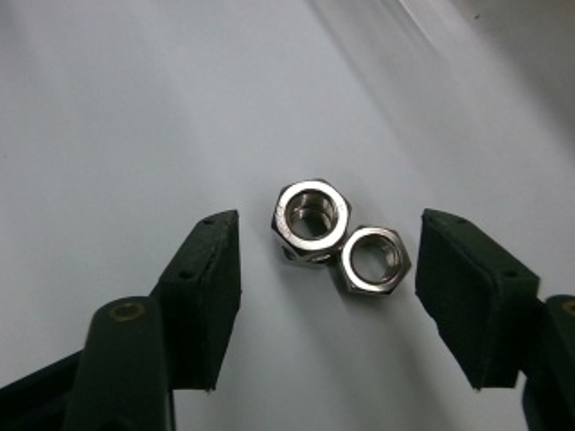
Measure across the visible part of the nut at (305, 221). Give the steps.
True span ≈ 2.1 cm
Opposite edges: (273, 215), (345, 229)
Span in pixels = √((345 − 273)² + (229 − 215)²) = 73 px
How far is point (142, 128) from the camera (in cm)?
14.3
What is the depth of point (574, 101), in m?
0.146
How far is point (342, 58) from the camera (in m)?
0.151
